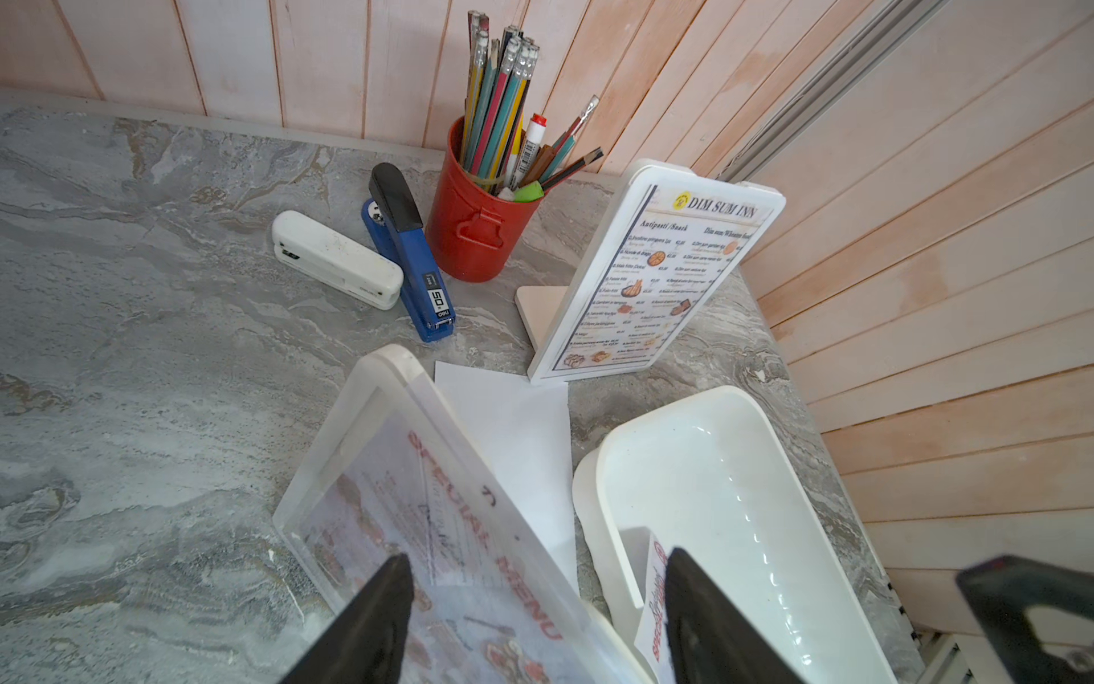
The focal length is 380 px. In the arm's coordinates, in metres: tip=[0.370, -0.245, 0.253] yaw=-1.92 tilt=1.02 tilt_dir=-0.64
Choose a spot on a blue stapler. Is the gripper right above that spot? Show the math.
Blue stapler: pixel (389, 212)
Spot straight below the gripper: (510, 566)
Offset right in the image ≈ -0.061 m
Offset up in the image ≈ 0.253 m
Image right, in the arm's axes = (cos(yaw), sin(yaw)) = (cos(-1.92), sin(-1.92)) = (-0.342, -0.940)
Image up, in the arm's axes = (-sin(yaw), cos(yaw)) = (0.940, -0.342)
Move = offset right × image right + offset up × image up = -0.061 × (-0.342, -0.940) + 0.253 × (0.940, -0.342) = (0.259, -0.029) m
Target = tip + move = (0.370, -0.245) + (0.259, -0.029) = (0.629, -0.274) m
Distance to move = √(0.259² + (-0.029)²) = 0.261 m
Lined up (within 0.02 m)? 0.261 ≥ 0.02, so no
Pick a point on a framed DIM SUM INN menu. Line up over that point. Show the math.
Framed DIM SUM INN menu: pixel (681, 226)
Spot straight below the gripper: (510, 566)
Offset right in the image ≈ 0.142 m
Offset up in the image ≈ 0.210 m
Image right, in the arm's axes = (cos(yaw), sin(yaw)) = (cos(-1.92), sin(-1.92)) = (-0.342, -0.940)
Image up, in the arm's axes = (-sin(yaw), cos(yaw)) = (0.940, -0.342)
Move = offset right × image right + offset up × image up = 0.142 × (-0.342, -0.940) + 0.210 × (0.940, -0.342) = (0.149, -0.205) m
Target = tip + move = (0.370, -0.245) + (0.149, -0.205) = (0.519, -0.450) m
Distance to move = √(0.149² + (-0.205)²) = 0.253 m
Lined up already (within 0.02 m)? 0.253 ≥ 0.02, so no
